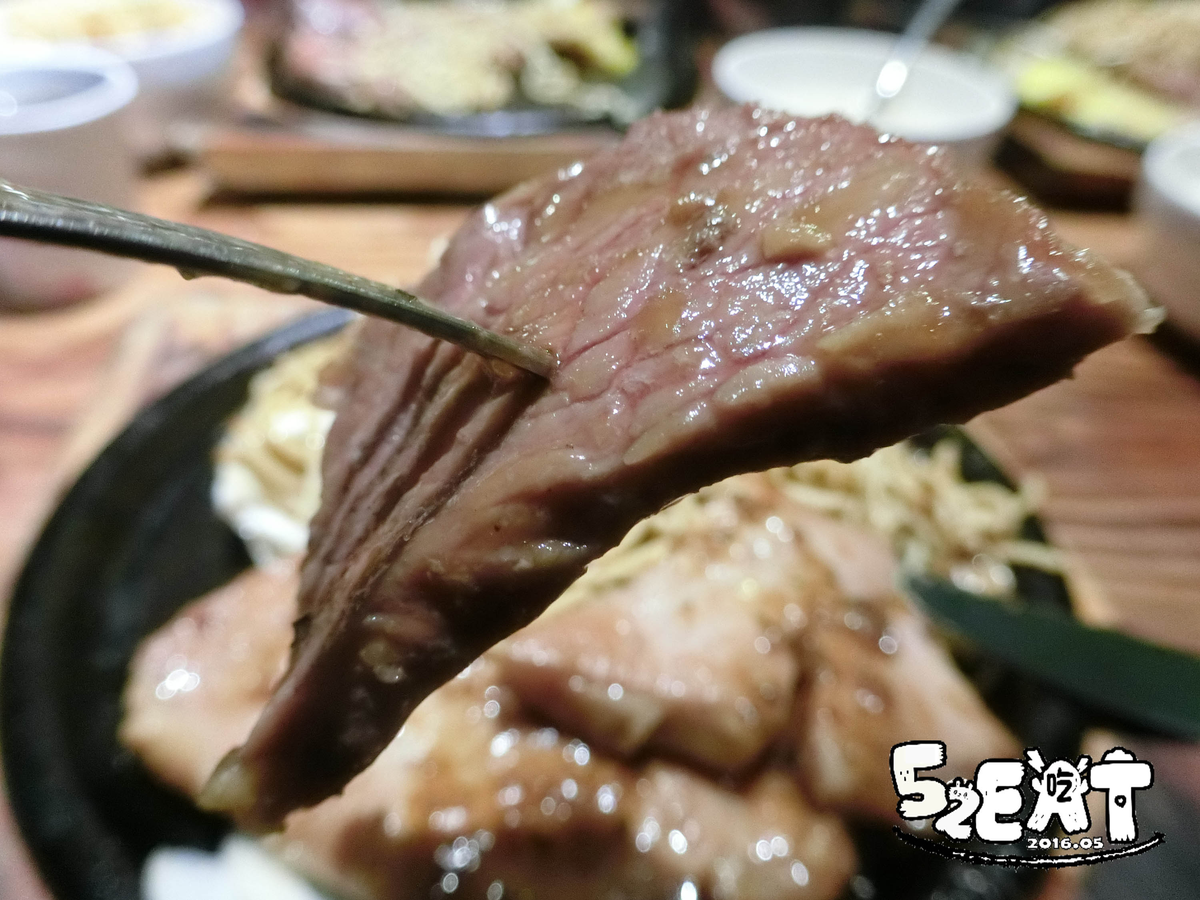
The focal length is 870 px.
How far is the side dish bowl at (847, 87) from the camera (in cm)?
36.4
